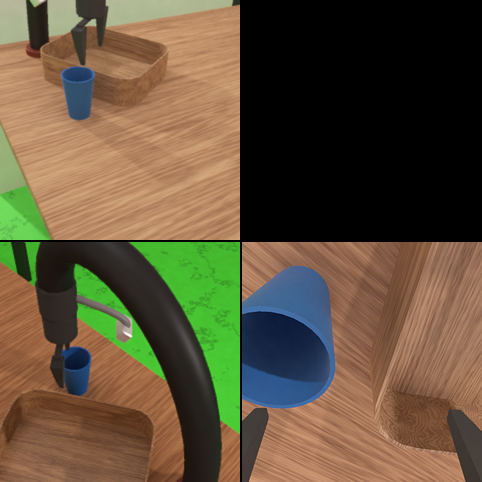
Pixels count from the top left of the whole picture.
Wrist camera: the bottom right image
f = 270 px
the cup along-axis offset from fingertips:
8.7 centimetres
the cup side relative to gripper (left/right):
left
